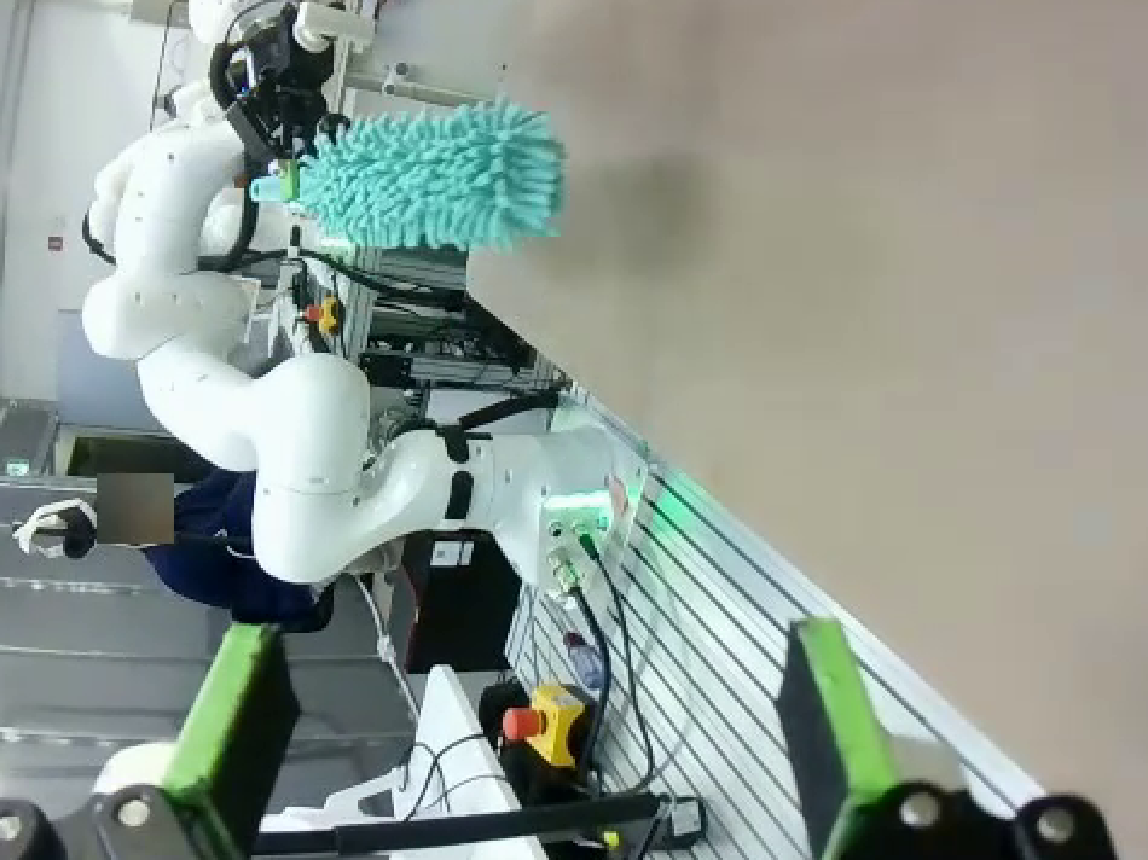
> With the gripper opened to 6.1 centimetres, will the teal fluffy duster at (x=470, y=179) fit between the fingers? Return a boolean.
false
